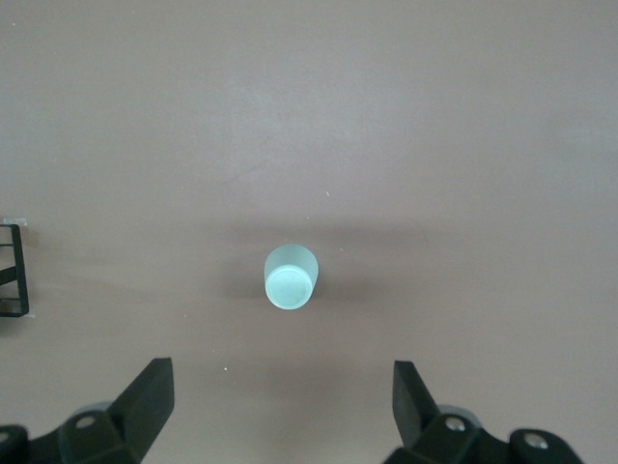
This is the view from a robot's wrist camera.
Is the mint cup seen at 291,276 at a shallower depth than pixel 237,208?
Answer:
Yep.
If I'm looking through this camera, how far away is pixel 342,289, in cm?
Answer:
~53.6 centimetres.
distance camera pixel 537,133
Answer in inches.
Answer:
~19.8 inches.
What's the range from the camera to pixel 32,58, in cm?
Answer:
~47.5 centimetres.
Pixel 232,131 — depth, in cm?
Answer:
~49.5 centimetres.
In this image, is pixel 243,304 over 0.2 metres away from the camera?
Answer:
Yep.
